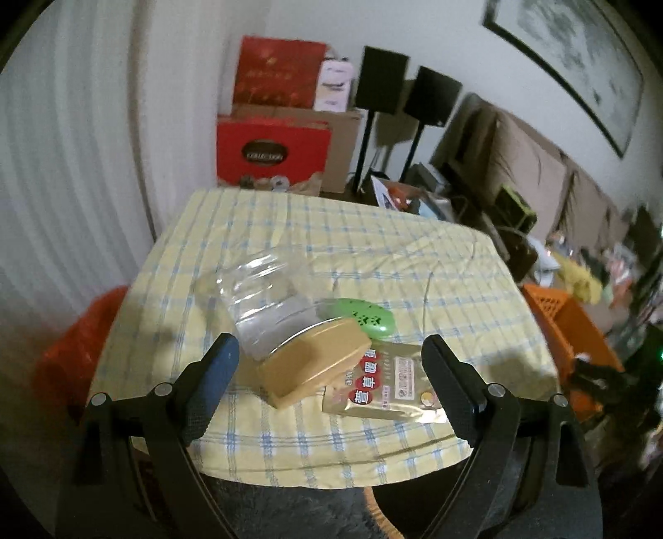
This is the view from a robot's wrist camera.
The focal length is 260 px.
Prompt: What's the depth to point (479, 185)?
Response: 76.5 cm

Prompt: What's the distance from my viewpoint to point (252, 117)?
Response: 55.1 cm

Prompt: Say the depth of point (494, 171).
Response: 80.6 cm

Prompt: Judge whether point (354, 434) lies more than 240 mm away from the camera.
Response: no

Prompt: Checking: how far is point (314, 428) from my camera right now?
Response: 18.0 cm

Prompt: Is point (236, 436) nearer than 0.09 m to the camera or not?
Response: no

